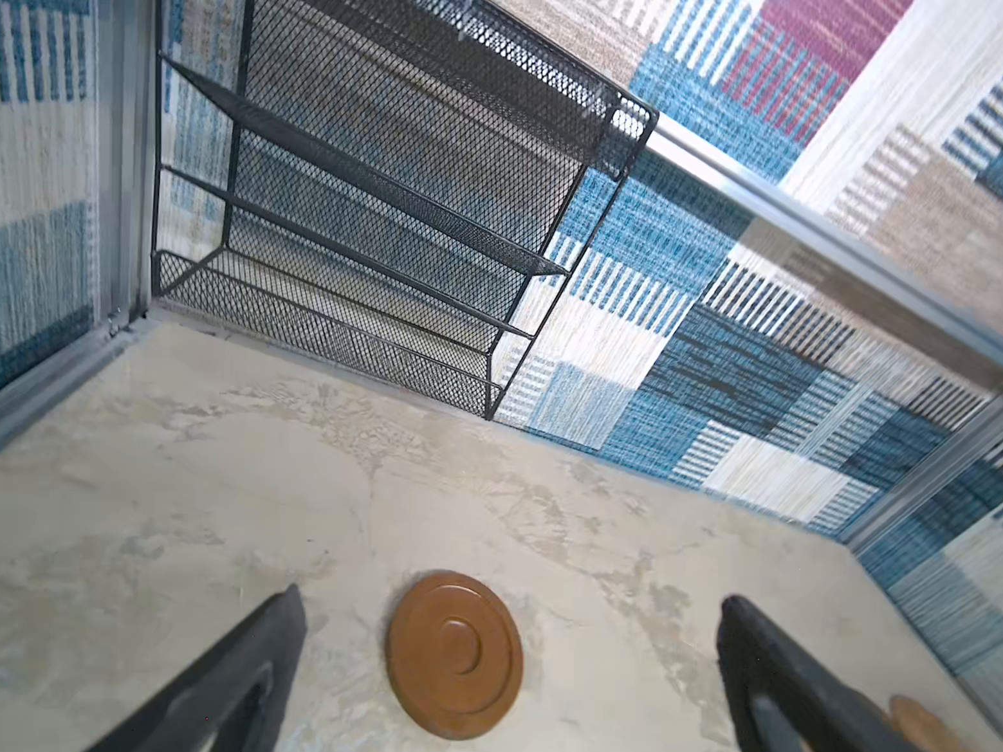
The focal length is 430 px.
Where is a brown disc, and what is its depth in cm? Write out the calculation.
Pixel: (453, 636)
Edge pixels: (403, 706), (504, 605)
Apparent size = √((504 - 403)² + (706 - 605)²) = 143 px
Actual size ≈ 10.4 cm
Depth = focal length × actual size / apparent size = 430 × 10.4 / 143 = 31.3 cm
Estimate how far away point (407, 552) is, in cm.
38.4
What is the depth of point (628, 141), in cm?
42.4
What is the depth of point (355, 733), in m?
0.272
